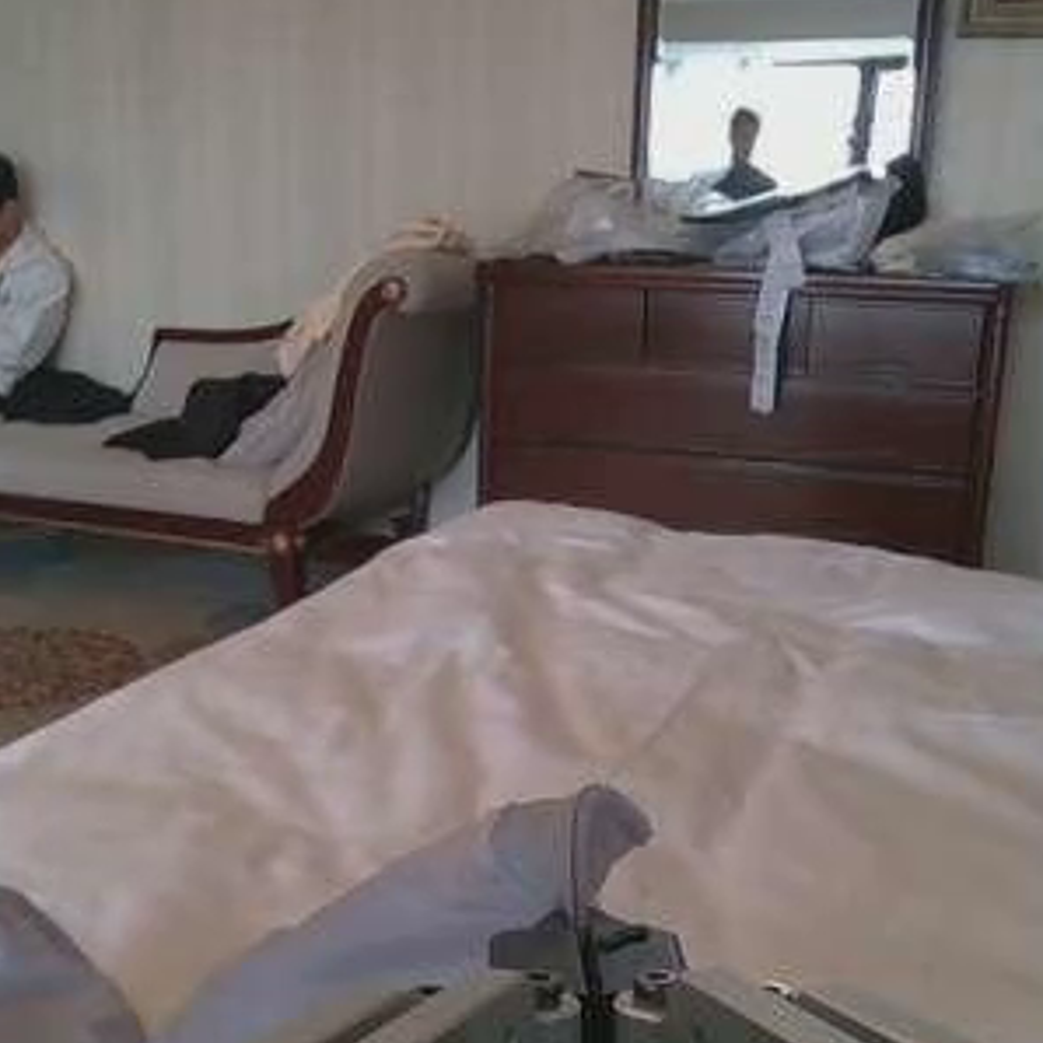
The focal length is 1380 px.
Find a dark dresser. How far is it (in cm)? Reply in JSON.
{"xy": [617, 365], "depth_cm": 310.1}
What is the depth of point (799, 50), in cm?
320.9
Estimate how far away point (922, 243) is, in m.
2.875
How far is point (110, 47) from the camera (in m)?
3.932
